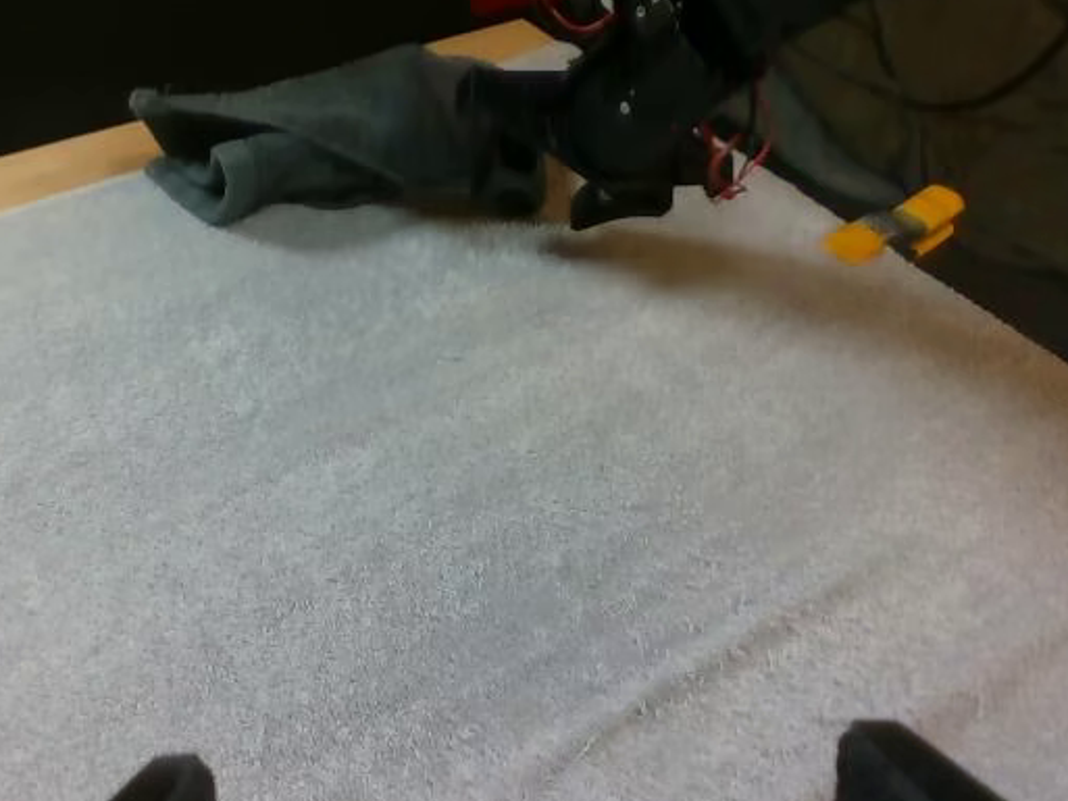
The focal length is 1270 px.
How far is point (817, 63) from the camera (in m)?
0.929
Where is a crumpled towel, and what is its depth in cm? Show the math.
Location: (336, 140)
Opposite edges: (158, 139), (501, 129)
Size in pixels = √((501 - 158)² + (139 - 129)²) = 343 px
True size ≈ 17.9 cm
Depth = focal length · true size / size in pixels = 1270 · 17.9 / 343 = 66.3 cm
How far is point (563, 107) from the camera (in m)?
0.609
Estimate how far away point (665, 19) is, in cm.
53.4
